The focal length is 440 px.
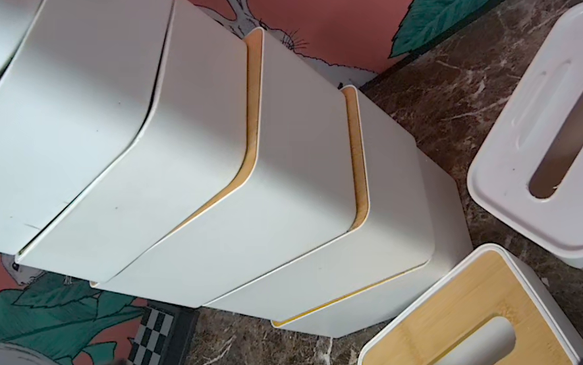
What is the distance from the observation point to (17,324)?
833 millimetres

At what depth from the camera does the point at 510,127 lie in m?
0.361

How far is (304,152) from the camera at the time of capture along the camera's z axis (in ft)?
0.980

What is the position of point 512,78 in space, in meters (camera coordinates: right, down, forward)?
(0.254, -0.111, 0.470)

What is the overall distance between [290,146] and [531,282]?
0.723 ft

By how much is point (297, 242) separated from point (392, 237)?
2.86 inches

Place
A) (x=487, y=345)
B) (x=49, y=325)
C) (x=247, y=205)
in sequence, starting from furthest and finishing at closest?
1. (x=49, y=325)
2. (x=487, y=345)
3. (x=247, y=205)

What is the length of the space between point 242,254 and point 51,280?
684 millimetres

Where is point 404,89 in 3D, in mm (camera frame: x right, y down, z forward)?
(161, -122, 594)

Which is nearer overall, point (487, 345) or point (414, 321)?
point (487, 345)

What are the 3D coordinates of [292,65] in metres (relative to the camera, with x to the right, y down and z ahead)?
(0.003, -0.082, 0.327)

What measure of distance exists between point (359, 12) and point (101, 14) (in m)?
0.414

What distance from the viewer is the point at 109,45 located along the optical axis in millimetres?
232

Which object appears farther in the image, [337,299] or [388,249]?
[337,299]

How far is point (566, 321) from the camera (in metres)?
0.332

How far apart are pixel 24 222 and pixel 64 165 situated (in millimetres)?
69

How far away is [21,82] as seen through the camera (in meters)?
0.203

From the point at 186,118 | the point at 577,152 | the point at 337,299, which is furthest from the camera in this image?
the point at 337,299

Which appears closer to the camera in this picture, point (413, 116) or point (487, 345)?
point (487, 345)

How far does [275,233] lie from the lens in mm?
316

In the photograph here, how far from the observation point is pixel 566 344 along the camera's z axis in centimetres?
30.5

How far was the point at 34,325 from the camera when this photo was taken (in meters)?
0.849

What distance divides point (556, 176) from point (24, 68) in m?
0.348
